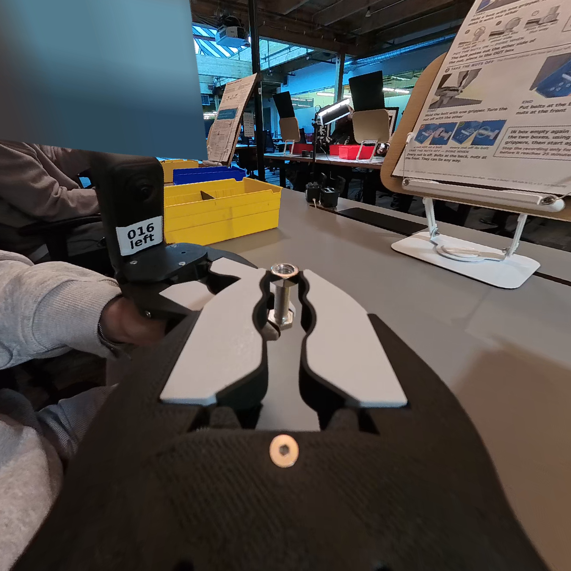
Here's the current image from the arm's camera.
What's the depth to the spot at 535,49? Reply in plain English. The camera's distance to the spot at 535,49 comes out to 33.0 centimeters.
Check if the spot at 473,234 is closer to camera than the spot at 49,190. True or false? True
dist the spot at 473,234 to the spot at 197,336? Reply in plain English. Taking depth into account, the spot at 473,234 and the spot at 197,336 are 71.7 centimeters apart.
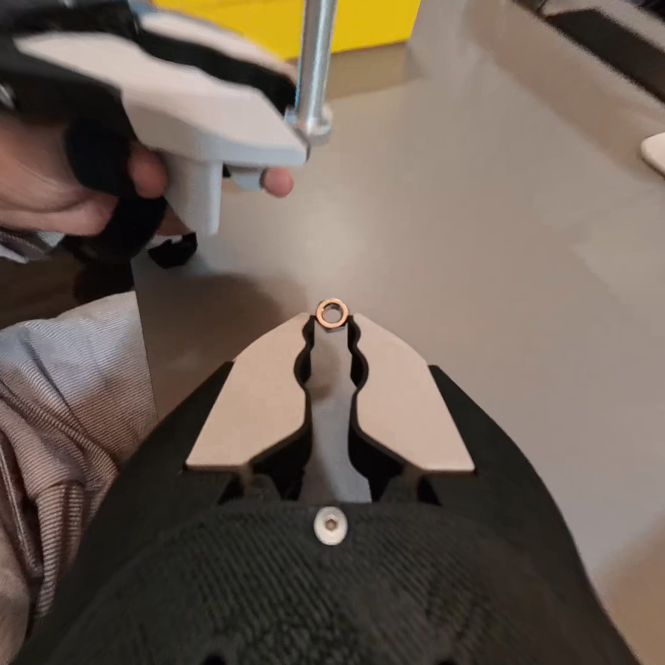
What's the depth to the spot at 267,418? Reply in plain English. The camera's distance to the spot at 267,418 comes out to 7.5 centimeters.
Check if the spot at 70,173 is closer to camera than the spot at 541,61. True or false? True
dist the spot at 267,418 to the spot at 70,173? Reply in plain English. Taking depth into account, the spot at 267,418 and the spot at 70,173 are 15.2 centimeters apart.
